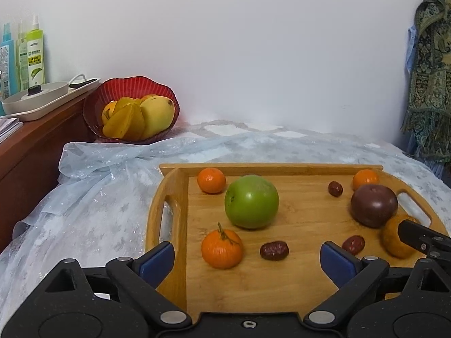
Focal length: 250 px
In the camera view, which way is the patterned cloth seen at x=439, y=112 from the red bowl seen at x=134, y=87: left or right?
Right.
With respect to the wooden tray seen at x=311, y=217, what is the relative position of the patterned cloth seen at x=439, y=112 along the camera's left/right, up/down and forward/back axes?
47.5 cm to the right, 24.9 cm up, 24.7 cm forward.
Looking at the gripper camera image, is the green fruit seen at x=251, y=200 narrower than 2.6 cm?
Nope.
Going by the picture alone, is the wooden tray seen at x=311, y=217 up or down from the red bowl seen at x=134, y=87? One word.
Down.
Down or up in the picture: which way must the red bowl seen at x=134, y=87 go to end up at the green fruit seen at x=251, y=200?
Down.
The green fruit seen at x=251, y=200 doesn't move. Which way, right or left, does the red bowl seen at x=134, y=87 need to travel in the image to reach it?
Right.
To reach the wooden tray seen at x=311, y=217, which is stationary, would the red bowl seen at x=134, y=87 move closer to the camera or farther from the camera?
Closer.
